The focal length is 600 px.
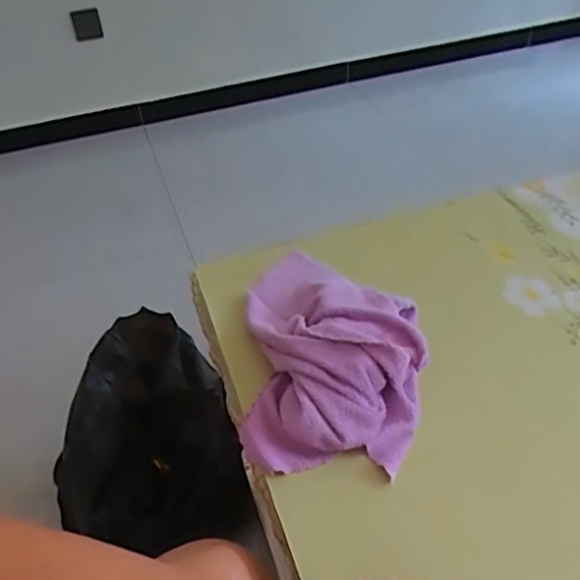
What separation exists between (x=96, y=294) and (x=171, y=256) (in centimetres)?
23.9

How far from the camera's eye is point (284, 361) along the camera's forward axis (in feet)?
1.72

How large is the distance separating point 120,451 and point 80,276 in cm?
81.8

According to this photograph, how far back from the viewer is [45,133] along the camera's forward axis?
6.060 feet

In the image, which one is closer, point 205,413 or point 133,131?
point 205,413

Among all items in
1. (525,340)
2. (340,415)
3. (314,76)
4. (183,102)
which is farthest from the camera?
(314,76)

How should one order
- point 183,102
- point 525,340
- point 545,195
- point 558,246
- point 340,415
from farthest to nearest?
1. point 183,102
2. point 545,195
3. point 558,246
4. point 525,340
5. point 340,415

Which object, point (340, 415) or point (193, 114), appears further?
point (193, 114)

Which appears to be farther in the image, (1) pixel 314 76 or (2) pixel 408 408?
(1) pixel 314 76

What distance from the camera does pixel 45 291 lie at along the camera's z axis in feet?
5.39

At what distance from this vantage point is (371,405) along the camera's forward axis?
1.622 feet

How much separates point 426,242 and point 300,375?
0.929ft

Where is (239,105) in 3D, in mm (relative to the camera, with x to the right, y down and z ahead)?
(-185, -669, 2170)

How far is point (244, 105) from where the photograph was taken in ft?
7.13

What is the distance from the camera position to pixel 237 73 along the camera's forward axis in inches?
91.35

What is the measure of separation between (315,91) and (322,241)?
5.620 ft

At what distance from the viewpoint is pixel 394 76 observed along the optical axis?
2.42m

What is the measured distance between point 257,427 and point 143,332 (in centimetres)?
59.1

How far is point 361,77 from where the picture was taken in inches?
93.77

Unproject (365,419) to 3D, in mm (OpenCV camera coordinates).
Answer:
(62, 106, 490)

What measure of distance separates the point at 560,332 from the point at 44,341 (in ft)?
4.96

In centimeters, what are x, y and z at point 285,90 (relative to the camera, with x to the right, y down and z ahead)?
(-1.7, -73.8, 222.4)

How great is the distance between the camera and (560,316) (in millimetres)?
607
